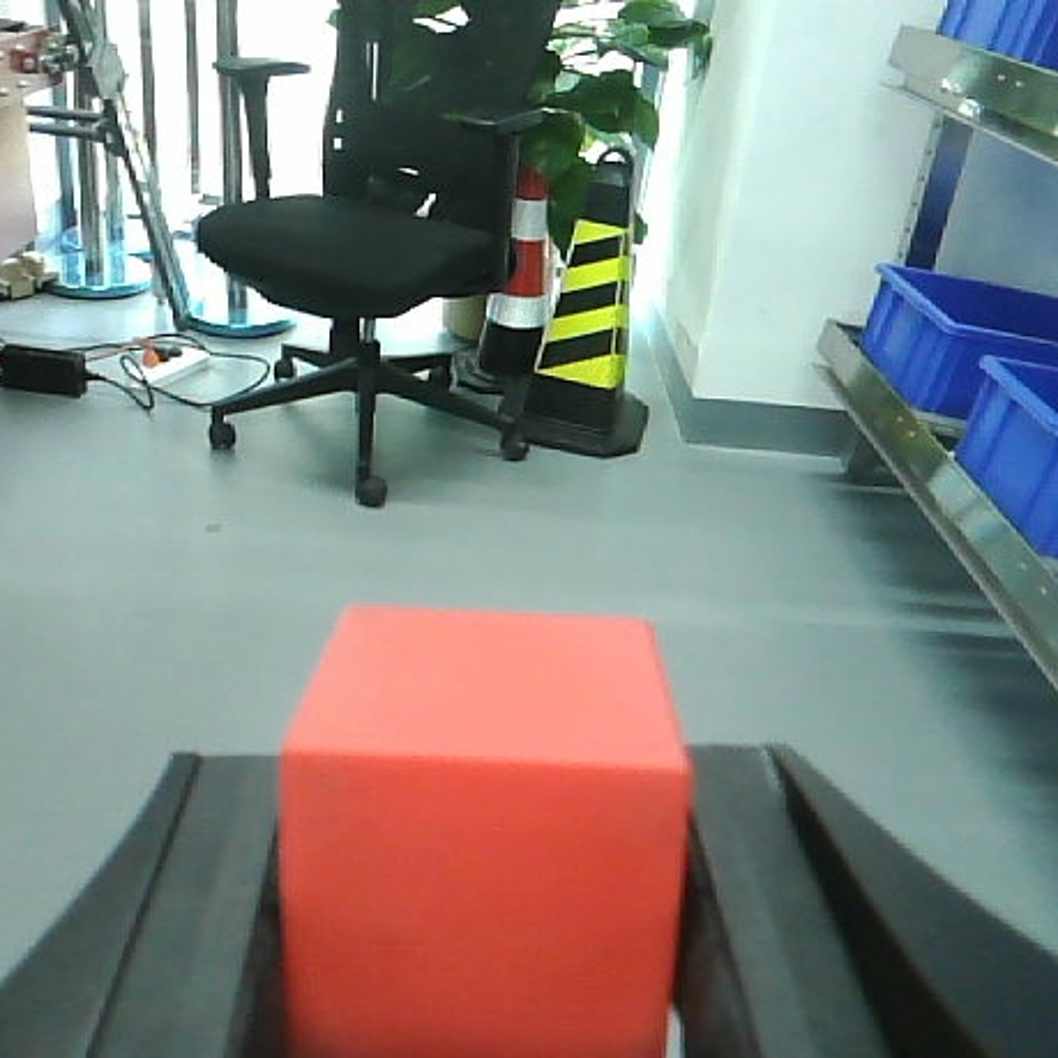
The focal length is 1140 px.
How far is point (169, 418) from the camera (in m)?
2.485
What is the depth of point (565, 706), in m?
0.093
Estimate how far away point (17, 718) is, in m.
1.581
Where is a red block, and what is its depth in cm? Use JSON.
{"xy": [485, 812], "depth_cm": 8.7}
